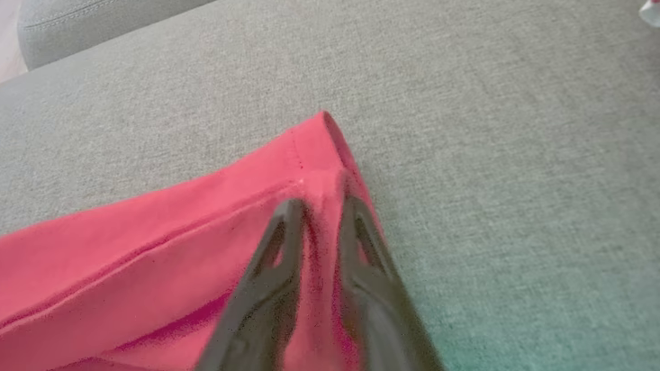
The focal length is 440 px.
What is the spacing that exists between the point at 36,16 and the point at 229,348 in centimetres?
56.0

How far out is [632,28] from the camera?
0.567ft

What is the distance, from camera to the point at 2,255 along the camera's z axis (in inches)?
6.22

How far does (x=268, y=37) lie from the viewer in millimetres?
238

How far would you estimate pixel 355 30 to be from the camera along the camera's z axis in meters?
0.22

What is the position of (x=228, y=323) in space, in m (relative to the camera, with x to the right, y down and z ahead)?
(-0.017, 0.022, 0.072)

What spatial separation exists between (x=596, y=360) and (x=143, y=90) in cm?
23.1

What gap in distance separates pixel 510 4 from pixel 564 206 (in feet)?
0.35

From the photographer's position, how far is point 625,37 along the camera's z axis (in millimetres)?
171

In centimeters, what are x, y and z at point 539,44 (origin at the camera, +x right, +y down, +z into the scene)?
(8.5, -5.7, 18.0)

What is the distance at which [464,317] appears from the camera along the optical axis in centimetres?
12.7

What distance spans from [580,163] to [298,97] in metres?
0.11

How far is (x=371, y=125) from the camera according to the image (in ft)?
0.58

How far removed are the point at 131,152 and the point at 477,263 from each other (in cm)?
16.0

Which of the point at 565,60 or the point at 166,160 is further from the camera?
the point at 166,160

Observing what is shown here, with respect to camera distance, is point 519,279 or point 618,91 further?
point 618,91

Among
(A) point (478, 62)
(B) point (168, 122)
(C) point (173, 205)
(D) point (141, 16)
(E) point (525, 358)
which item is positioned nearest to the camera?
(E) point (525, 358)

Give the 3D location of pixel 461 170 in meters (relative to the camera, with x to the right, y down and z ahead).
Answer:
(0.045, -0.005, 0.154)

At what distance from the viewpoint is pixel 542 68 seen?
0.564ft

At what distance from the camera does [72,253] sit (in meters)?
0.15

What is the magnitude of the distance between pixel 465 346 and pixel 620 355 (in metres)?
0.04

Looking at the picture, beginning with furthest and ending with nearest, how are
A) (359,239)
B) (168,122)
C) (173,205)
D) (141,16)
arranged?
(141,16)
(168,122)
(173,205)
(359,239)

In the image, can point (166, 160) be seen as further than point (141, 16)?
No
